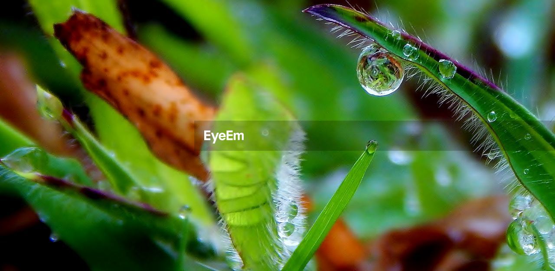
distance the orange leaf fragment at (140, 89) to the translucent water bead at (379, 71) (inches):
0.7
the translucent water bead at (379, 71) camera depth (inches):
1.6
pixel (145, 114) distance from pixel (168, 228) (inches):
0.4
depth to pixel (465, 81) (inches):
1.5
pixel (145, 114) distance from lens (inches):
1.9
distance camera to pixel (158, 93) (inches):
2.0
